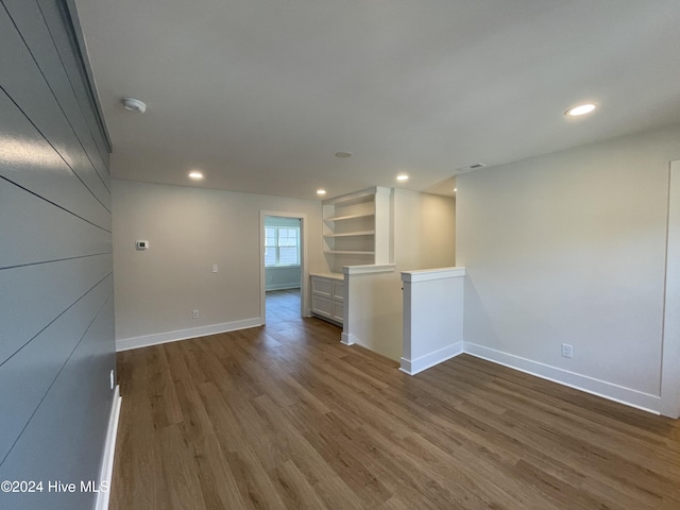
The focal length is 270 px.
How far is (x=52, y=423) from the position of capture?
783 millimetres

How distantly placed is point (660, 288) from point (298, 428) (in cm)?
315

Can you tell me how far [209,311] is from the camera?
14.4 ft

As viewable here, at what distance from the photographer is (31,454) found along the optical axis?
626mm

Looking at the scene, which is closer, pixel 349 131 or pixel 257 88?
pixel 257 88

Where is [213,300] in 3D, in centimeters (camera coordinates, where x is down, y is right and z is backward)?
(73, -204, -440)

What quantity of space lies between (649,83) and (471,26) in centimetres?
131

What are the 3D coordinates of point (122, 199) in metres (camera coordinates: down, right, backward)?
(-0.76, -2.96, -3.72)

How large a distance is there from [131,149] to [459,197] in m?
3.71

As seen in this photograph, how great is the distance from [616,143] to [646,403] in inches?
88.6

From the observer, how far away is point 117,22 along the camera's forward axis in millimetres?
1146

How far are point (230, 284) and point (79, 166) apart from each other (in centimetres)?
350

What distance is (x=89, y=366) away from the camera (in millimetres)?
1372

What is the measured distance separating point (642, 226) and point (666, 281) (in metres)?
0.47

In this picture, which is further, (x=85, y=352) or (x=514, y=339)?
(x=514, y=339)

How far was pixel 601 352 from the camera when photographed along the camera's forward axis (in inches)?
99.9

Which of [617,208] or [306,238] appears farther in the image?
[306,238]

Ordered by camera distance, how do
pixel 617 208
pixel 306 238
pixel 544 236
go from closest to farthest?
1. pixel 617 208
2. pixel 544 236
3. pixel 306 238

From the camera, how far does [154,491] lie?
157 cm

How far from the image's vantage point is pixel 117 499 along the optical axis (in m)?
1.51

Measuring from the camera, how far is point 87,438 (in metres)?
1.22

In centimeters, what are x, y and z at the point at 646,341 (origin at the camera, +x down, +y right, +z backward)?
(74, 261, -233)

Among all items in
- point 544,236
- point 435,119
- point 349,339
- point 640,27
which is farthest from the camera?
point 349,339
